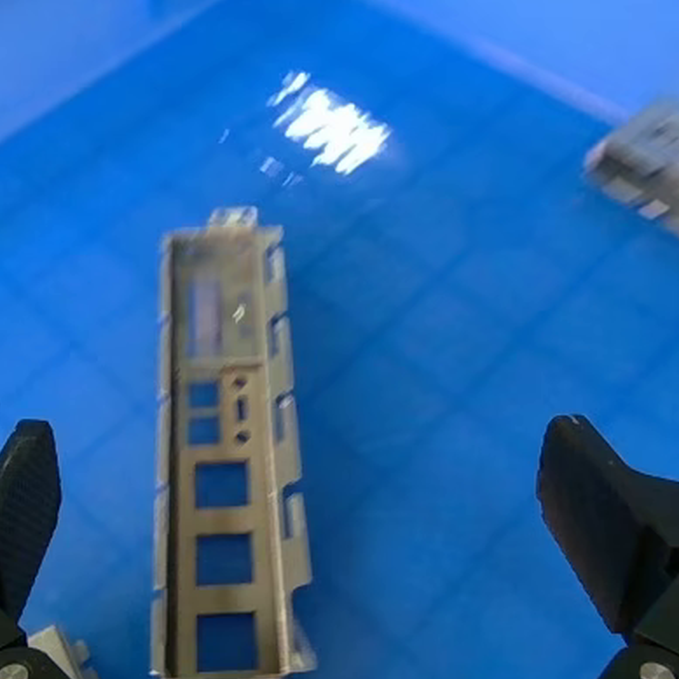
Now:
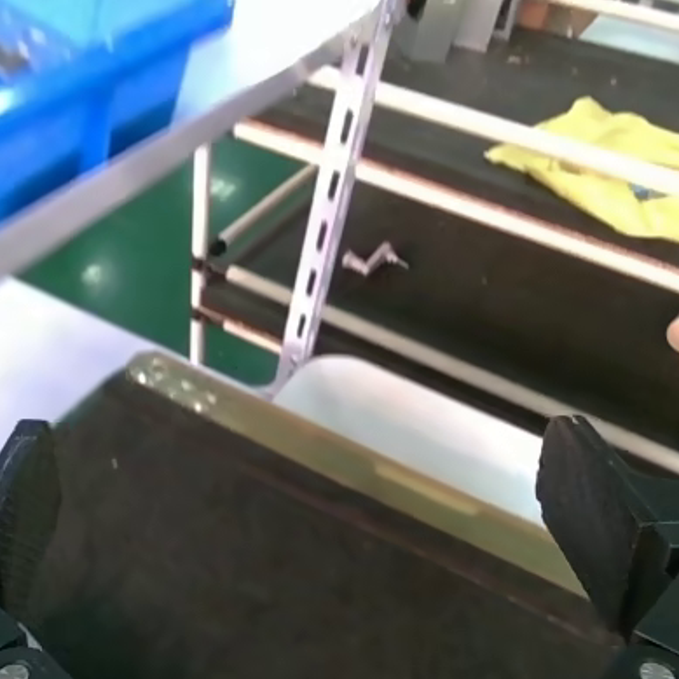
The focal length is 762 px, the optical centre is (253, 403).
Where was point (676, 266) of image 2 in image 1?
out of view
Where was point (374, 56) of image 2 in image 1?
out of view
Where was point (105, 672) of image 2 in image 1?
out of view
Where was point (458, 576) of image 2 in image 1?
out of view
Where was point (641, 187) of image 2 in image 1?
out of view
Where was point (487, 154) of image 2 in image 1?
out of view
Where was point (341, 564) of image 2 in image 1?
out of view
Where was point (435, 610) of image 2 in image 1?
out of view
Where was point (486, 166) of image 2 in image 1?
out of view
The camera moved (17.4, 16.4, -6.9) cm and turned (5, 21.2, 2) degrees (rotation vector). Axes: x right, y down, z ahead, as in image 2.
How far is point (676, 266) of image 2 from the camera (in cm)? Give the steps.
Match in image 1: out of view, so can't triangulate
Depth ≈ 100.4 cm
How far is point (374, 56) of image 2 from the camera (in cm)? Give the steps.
Match in image 1: out of view, so can't triangulate
Depth ≈ 55.6 cm
